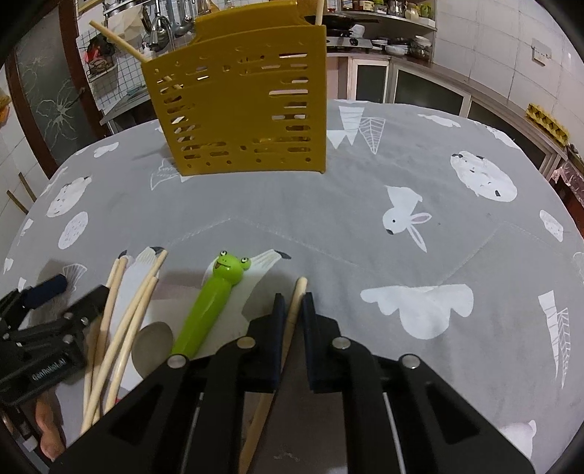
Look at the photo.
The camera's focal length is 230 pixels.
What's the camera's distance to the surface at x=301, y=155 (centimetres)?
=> 19.1 cm
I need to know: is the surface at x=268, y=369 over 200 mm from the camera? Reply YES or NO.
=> NO
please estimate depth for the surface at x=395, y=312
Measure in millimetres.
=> 117 mm
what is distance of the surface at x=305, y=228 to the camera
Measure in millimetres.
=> 159 mm
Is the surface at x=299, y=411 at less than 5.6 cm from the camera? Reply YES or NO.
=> NO
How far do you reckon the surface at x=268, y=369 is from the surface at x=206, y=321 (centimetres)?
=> 6.1 cm
